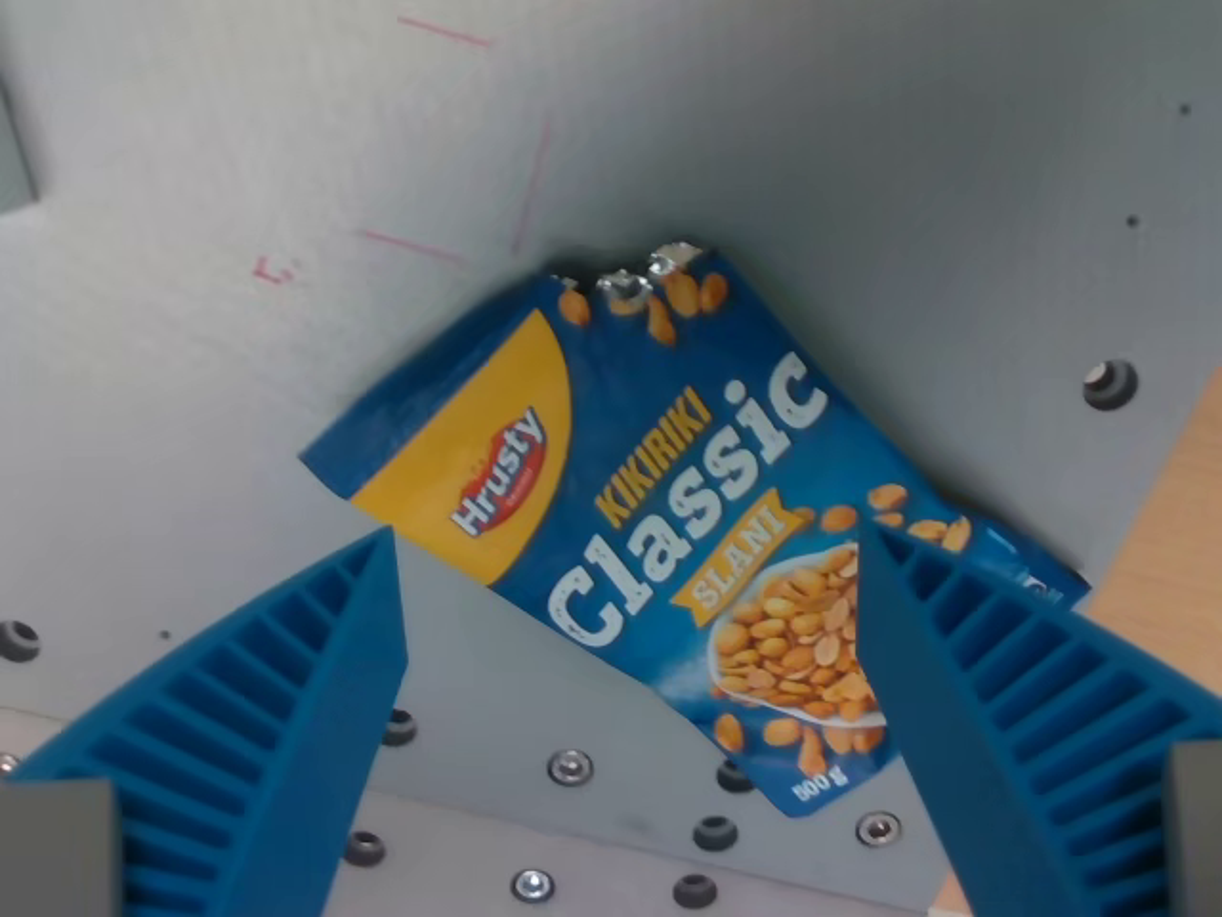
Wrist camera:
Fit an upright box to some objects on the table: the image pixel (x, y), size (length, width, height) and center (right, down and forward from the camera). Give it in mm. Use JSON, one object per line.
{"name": "blue peanut bag", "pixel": [650, 467], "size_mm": [221, 130, 45], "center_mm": [32, 20, 383]}

